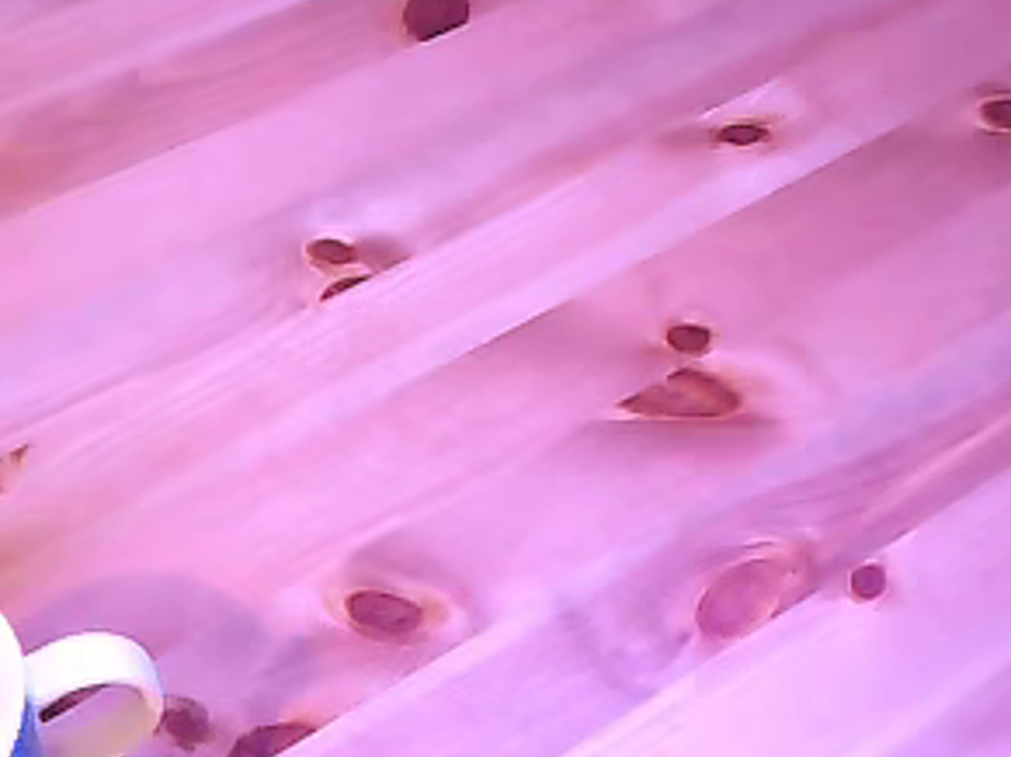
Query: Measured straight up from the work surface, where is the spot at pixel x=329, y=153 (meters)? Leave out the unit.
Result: 0.000
